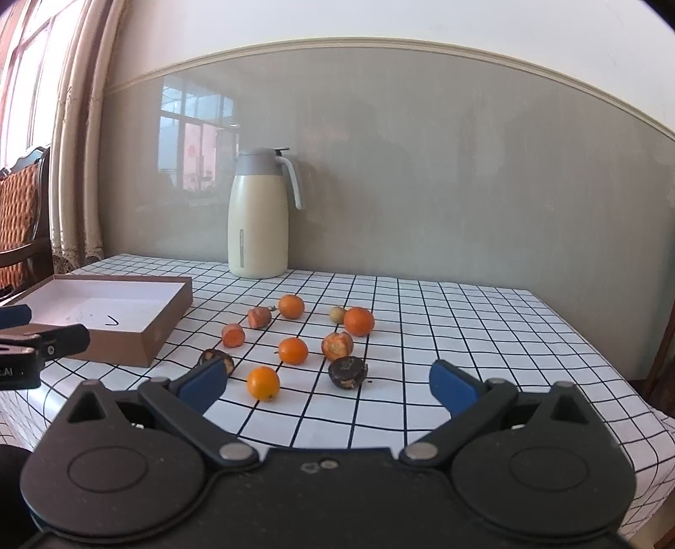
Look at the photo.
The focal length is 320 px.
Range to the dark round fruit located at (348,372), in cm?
It's roughly 31.3 cm from the lens.
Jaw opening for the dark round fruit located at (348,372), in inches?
Best guess: 1.6 in.
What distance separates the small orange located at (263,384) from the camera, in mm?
I'd say 285 mm.
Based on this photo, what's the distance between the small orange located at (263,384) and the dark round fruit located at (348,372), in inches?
3.4 in
